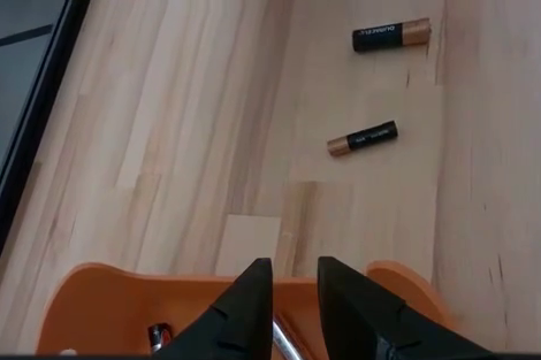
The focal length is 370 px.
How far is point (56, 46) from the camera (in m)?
0.416
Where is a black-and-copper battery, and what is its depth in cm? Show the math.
Pixel: (408, 33)
Endpoints: (353, 40), (430, 30)
Apparent size = sqrt((430 - 353)**2 + (40 - 30)**2) = 78 px
Real size ~ 4.8 cm
Distance = focal length * real size / apparent size = 370 * 4.8 / 78 = 22.8 cm
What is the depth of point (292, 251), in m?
0.238
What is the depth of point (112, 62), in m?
0.384
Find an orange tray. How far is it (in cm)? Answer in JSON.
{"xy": [111, 300], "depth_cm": 22.1}
